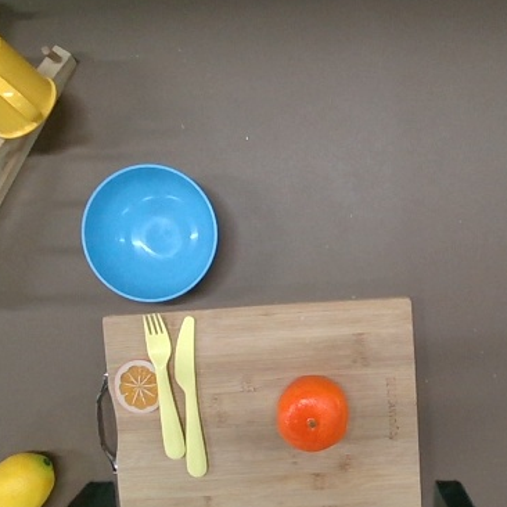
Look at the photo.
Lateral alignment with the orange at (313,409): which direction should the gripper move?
right
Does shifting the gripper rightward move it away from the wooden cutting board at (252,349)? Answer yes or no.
Yes.
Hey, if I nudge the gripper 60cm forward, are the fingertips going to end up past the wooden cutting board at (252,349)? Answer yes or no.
Yes.
